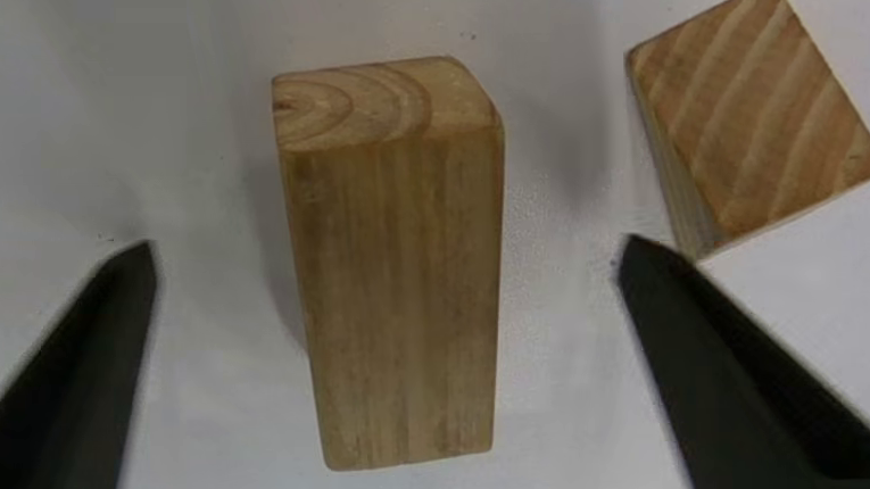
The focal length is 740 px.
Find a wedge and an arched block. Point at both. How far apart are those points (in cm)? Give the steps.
Wedge: at (753, 117), depth ≈ 11.2 cm
Arched block: at (389, 309), depth ≈ 10.3 cm
Offset across the image ≈ 6.4 cm
Depth offset = 11.2 − 10.3 = 0.9 cm
Distance = √(offset across the image² + depth offset²) = √(6.4² + 0.9²) = 6.5 cm
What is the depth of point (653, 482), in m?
0.18
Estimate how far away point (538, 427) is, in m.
0.17
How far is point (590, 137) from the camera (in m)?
0.13
